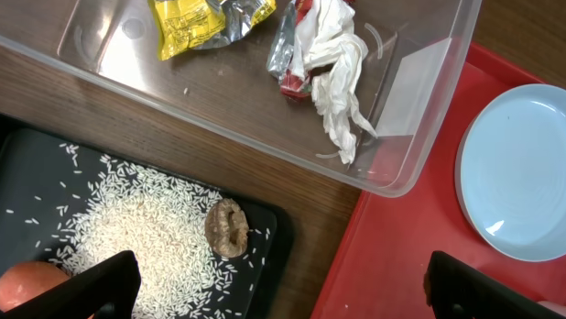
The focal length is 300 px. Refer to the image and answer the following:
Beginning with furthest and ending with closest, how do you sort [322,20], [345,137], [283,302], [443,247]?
[443,247], [283,302], [345,137], [322,20]

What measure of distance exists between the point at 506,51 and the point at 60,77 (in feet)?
1.486

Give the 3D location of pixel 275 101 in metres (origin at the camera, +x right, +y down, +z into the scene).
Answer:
(-0.008, -0.056, 0.289)

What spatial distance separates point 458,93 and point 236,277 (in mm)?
298

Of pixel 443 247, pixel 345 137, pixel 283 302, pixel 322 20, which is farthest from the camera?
pixel 443 247

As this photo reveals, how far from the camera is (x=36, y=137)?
256 millimetres

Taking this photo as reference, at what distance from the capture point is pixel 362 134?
0.292m

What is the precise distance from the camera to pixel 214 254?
277 millimetres

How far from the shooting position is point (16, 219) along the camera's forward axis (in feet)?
0.829

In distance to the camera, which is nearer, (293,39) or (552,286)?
(293,39)

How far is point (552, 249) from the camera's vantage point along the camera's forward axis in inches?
12.54

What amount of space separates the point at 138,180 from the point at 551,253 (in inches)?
17.03

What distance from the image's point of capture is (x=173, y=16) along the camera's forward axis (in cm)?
25.0

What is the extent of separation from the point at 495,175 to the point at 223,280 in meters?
0.309

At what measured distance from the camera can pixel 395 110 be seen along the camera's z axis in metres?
0.260

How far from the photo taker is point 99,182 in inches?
10.32

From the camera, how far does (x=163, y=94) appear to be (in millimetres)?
274

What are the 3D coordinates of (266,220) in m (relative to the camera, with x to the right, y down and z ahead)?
(-0.016, 0.059, 0.286)

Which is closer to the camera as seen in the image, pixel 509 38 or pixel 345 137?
pixel 345 137

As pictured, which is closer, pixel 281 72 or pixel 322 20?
pixel 322 20

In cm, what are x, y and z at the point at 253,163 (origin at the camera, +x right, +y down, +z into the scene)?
(-2.9, 0.4, 28.6)

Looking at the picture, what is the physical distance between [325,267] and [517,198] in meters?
0.229

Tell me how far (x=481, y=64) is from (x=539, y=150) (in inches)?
4.75
